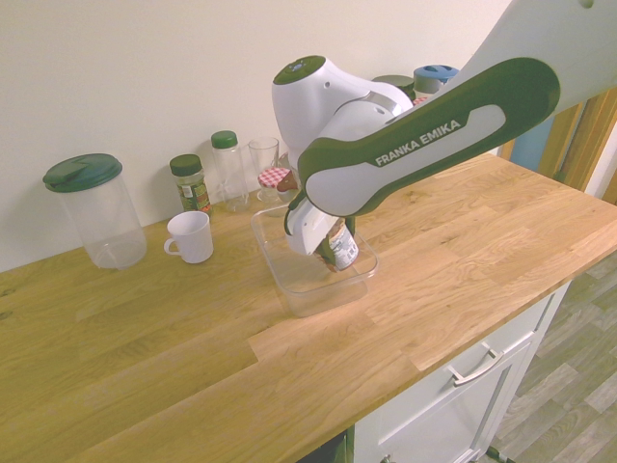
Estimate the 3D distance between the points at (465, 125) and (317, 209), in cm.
28.3
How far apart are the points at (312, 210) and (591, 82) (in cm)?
34.6
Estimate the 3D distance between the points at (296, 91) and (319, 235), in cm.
22.8
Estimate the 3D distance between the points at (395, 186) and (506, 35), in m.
0.15
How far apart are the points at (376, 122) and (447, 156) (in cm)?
10.5
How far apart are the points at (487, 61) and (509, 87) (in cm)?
2.8
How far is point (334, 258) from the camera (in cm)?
67.0
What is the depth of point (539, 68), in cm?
26.5
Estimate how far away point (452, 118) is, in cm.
30.1
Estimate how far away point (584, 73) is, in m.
0.27
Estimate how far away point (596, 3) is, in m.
0.25
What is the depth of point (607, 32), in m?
0.25
